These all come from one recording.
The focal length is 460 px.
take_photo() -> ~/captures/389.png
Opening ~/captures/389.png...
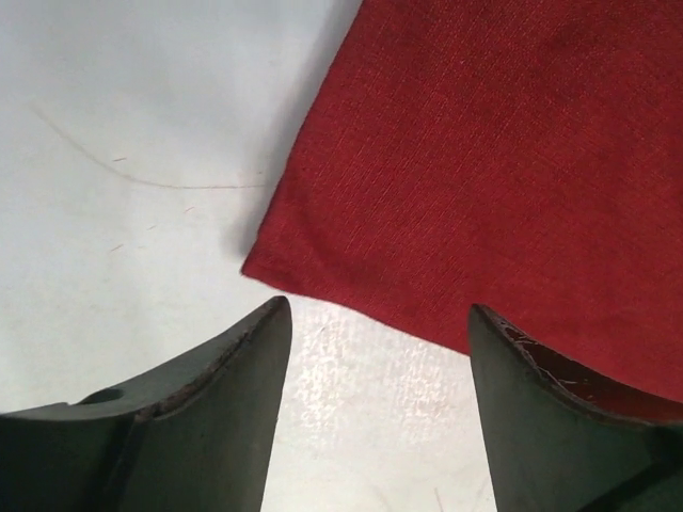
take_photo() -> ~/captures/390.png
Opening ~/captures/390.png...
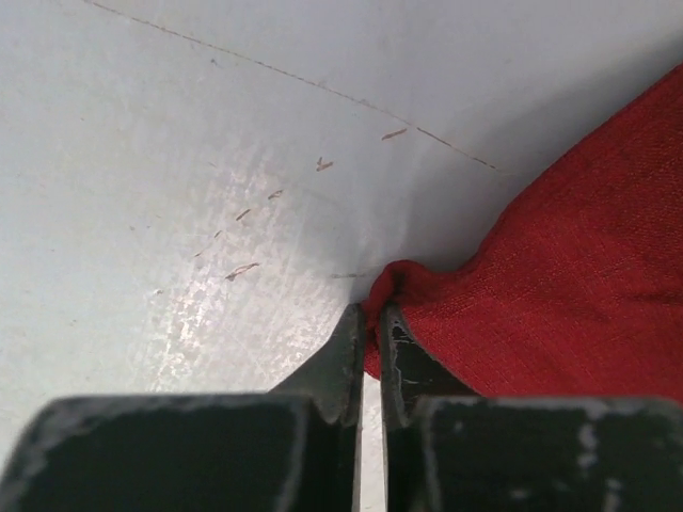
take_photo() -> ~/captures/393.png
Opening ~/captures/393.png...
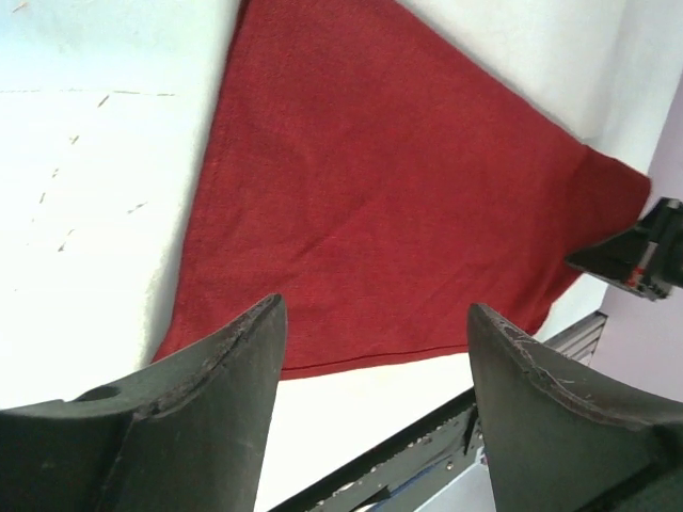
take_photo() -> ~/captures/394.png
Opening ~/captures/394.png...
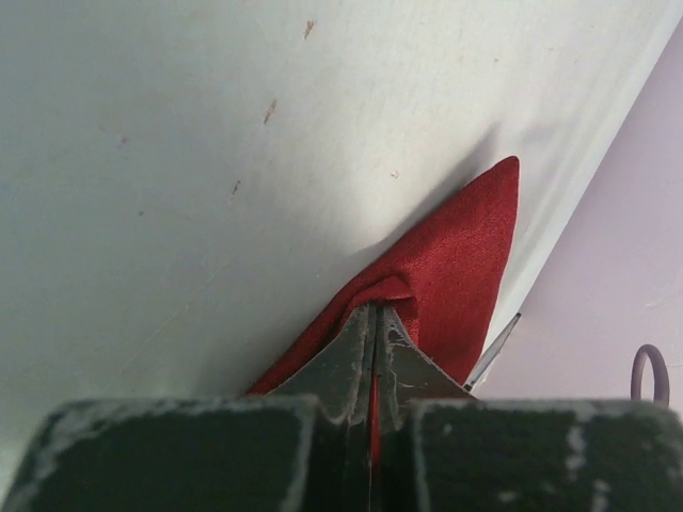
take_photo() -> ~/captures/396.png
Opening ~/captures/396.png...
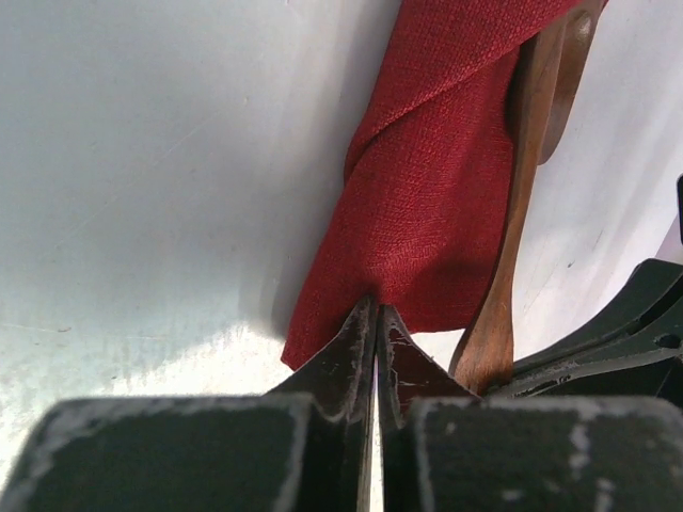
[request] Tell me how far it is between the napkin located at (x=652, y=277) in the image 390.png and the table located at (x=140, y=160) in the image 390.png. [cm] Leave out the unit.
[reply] 14.6
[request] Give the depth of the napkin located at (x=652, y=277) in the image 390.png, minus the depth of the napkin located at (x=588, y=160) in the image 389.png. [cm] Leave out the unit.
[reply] -4.2
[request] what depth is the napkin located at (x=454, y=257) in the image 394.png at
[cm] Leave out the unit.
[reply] 18.0
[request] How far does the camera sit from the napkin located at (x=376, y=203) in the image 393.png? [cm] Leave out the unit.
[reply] 30.9
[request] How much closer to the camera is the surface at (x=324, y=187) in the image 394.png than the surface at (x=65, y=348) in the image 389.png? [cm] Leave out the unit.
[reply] 11.7
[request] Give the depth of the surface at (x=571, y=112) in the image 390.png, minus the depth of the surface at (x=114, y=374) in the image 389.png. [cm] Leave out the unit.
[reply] -12.7
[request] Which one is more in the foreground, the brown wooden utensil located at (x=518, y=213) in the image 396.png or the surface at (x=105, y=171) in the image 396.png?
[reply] surface at (x=105, y=171) in the image 396.png
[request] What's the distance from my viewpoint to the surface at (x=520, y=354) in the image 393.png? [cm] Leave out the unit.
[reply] 9.4
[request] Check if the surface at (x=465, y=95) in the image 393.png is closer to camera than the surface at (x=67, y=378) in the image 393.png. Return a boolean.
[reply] false
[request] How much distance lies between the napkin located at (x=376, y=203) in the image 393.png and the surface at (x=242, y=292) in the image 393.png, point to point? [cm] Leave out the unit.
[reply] 10.6
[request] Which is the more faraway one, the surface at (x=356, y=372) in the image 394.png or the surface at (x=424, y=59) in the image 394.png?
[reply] surface at (x=424, y=59) in the image 394.png
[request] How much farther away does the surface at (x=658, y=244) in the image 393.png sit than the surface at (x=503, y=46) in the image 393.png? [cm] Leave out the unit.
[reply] 7.5
